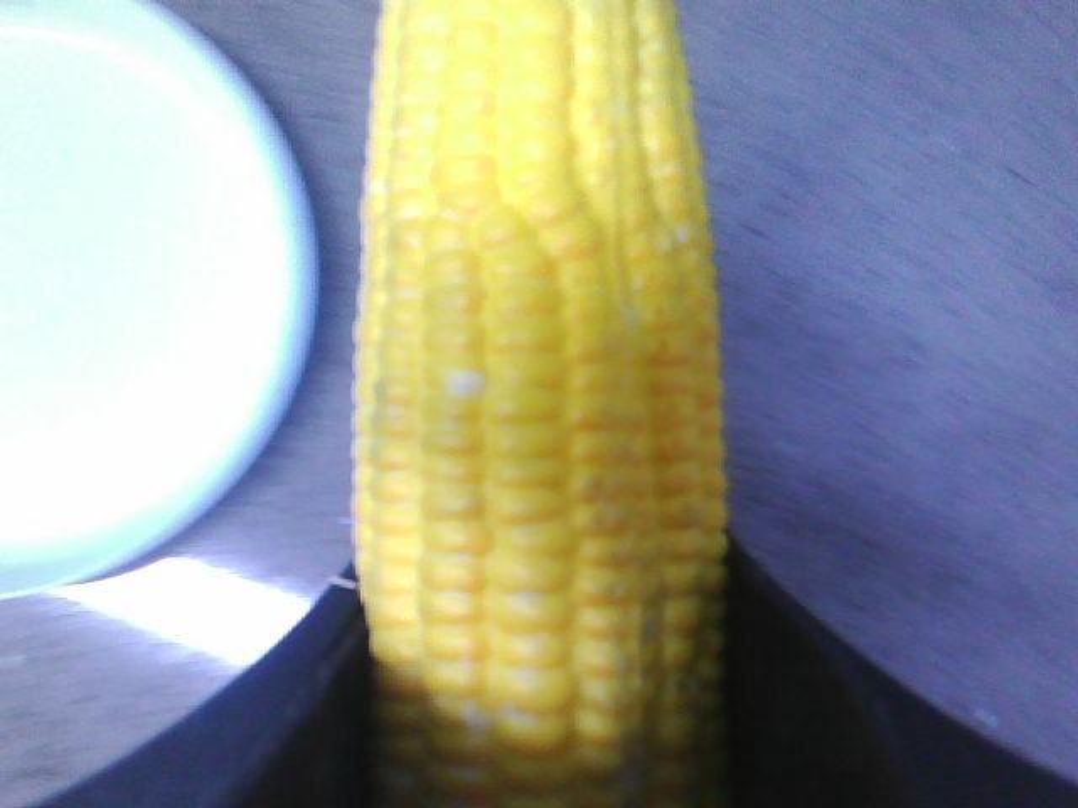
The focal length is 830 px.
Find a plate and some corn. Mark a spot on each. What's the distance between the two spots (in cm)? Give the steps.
Plate: pixel (159, 270), depth ≈ 25.1 cm
Corn: pixel (541, 487), depth ≈ 8.3 cm
Gap in the image plane ≈ 12.2 cm
Depth gap = 25.1 − 8.3 = 16.8 cm
Straight-line distance = √(gap in the image plane² + depth gap²) = √(12.2² + 16.8²) = 20.8 cm
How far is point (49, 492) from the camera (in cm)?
23.8
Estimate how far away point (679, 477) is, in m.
0.09
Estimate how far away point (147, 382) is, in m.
0.24
